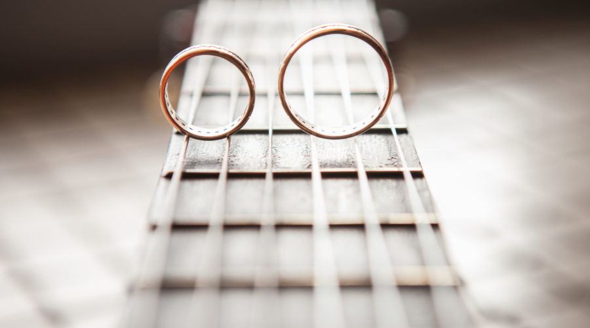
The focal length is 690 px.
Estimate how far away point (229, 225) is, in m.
0.125
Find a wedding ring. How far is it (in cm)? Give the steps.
Position in the image: (336, 129)
Endpoints: (334, 24), (339, 138)
Span in the image = √((339 - 334)² + (138 - 24)²) = 114 px
Real span ≈ 2.2 cm
Distance from the camera = focal length × real span / span in the image = 690 × 2.2 / 114 = 13.3 cm
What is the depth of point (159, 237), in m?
0.123
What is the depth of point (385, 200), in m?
0.130
